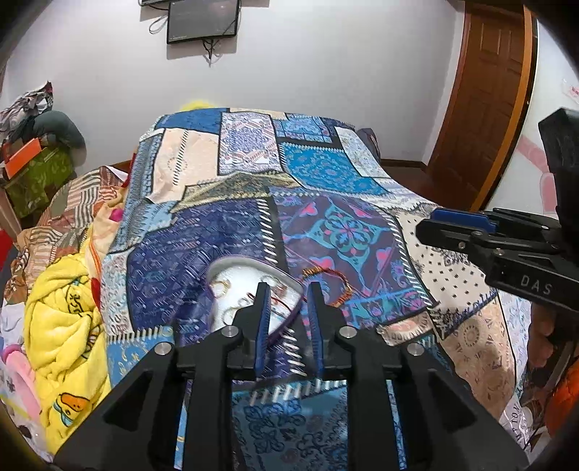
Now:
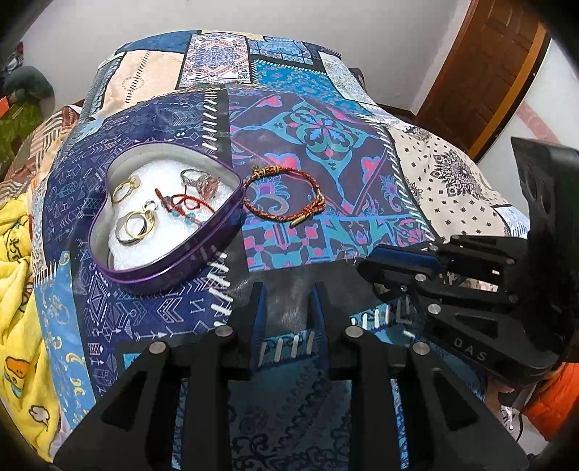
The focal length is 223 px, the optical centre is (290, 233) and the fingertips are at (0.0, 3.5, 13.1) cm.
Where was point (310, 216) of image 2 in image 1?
[343, 303]
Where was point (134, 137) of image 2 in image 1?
[211, 242]
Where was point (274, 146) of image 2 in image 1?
[315, 251]
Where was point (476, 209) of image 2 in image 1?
[467, 274]
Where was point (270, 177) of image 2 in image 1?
[314, 275]
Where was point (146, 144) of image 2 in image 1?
[231, 256]
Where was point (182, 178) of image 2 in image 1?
[261, 282]
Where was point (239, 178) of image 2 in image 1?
[299, 283]
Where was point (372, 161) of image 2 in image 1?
[385, 251]
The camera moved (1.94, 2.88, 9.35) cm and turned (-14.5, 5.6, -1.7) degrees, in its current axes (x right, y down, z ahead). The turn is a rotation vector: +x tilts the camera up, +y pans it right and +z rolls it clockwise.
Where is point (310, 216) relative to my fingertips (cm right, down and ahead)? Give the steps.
Match in image 1: (343, 303)
Lens distortion: too large to triangulate
Depth by eye: about 16.1 cm
Right of the camera = (x - centre x) * depth / focal length = (310 - 290) * 16.1 / 223 = 1.4 cm
Down from the camera = (y - centre y) * depth / focal length = (216 - 233) * 16.1 / 223 = -1.2 cm
From the fingertips = (right, down, depth) - fingertips = (1.4, -1.2, 16.1) - (0.0, 3.5, 13.1) = (1.4, -4.7, 3.0) cm
If I closed now, would that point be between the fingertips? no
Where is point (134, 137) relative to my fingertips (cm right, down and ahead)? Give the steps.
Match in image 1: (211, 242)
Lens distortion: too large to triangulate
Depth by eye: about 14.8 cm
Right of the camera: about -13.9 cm
Down from the camera: about -8.6 cm
From the fingertips = (right, down, depth) - fingertips = (-13.9, -8.6, 14.8) - (0.0, 3.5, 13.1) = (-13.9, -12.1, 1.7) cm
If I closed now, would that point be between the fingertips? no
